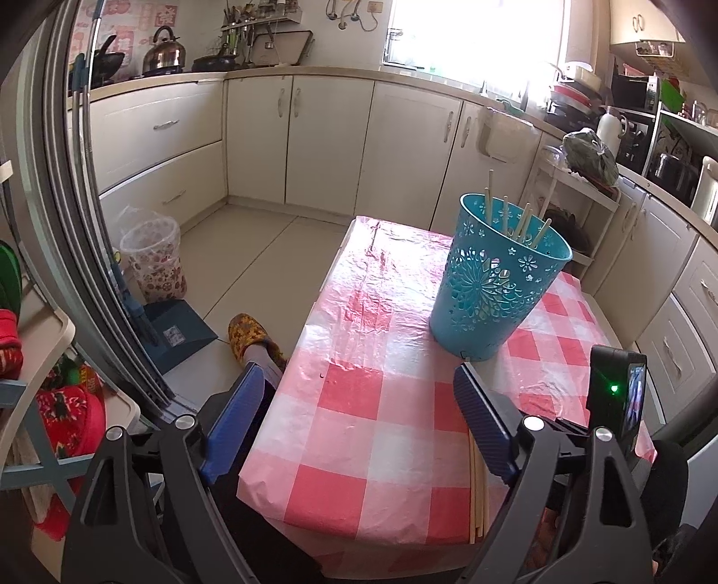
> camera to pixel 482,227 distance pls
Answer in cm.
21
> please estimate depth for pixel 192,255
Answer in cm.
107
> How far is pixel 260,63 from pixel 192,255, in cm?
124
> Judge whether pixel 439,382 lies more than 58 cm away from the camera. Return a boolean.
False
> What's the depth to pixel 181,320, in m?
0.78
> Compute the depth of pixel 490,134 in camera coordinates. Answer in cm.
84
